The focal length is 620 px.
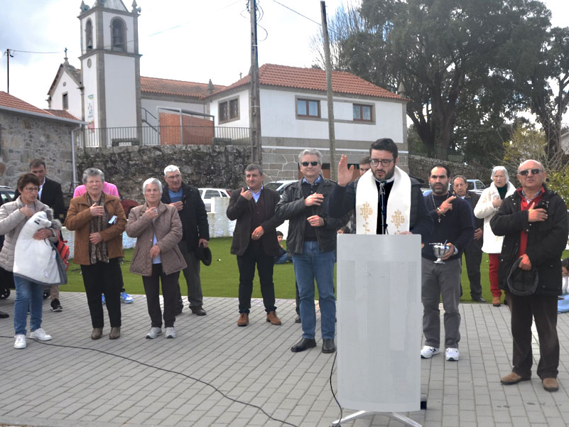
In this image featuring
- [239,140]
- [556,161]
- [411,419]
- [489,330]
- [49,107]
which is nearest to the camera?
[411,419]

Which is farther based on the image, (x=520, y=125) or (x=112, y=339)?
(x=520, y=125)

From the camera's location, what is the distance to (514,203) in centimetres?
528

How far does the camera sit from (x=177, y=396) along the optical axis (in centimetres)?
511

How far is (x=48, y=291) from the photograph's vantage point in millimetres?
9852

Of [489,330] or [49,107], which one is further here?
[49,107]

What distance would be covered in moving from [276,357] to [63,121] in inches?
919

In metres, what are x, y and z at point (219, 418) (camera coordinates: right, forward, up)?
(-0.48, 4.56, -1.50)

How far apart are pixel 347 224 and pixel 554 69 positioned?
40.1 metres

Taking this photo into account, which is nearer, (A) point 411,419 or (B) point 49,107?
(A) point 411,419

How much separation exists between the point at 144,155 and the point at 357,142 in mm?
11795

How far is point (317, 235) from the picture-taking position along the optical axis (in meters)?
6.33

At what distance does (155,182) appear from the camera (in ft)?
23.9

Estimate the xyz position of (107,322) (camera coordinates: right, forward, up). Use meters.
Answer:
(-2.32, 8.15, -1.43)

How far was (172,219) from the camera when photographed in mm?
7390

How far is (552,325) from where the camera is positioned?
5.01 meters

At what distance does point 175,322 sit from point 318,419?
13.1ft

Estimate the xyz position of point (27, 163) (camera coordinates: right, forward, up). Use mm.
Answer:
(-10544, 25509, 2039)

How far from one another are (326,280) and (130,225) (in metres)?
2.39

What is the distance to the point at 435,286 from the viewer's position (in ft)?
20.1

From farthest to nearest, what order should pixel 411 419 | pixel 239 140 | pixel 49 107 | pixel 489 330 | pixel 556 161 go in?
pixel 49 107
pixel 239 140
pixel 556 161
pixel 489 330
pixel 411 419

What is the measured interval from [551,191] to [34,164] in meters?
6.43

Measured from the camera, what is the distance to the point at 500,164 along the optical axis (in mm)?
39906
